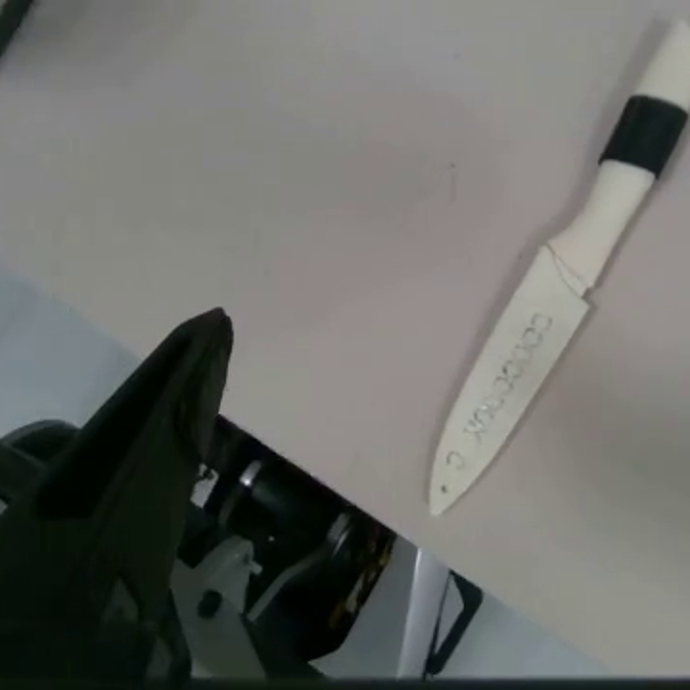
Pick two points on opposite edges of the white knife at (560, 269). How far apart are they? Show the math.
Actual size ≈ 2.1 cm
Edges: (537, 256), (589, 286)
Size in the image = √((589 − 537)² + (286 − 256)²) = 60 px
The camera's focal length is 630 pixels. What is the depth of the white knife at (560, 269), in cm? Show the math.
Depth = focal length × actual size / size in the image = 630 × 2.1 / 60 = 22.1 cm
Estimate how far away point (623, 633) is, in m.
0.24
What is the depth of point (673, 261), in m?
0.22
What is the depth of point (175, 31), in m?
0.24
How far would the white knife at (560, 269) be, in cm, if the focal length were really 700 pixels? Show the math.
Depth = focal length × actual size / size in the image = 700 × 2.1 / 60 = 24.5 cm
